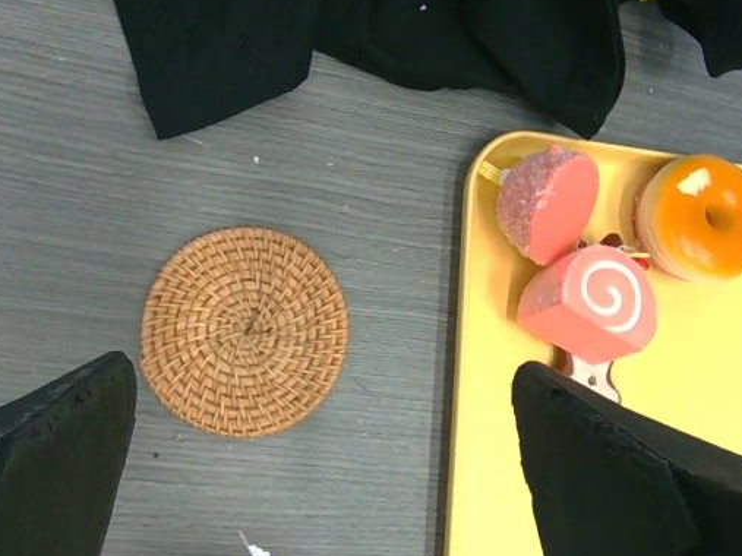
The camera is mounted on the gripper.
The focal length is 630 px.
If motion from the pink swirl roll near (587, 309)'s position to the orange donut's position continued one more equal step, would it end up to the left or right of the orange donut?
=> Right
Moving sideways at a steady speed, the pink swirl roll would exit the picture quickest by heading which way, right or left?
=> Right
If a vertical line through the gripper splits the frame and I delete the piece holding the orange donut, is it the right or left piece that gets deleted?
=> Right
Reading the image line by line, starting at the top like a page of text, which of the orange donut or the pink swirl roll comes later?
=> The pink swirl roll
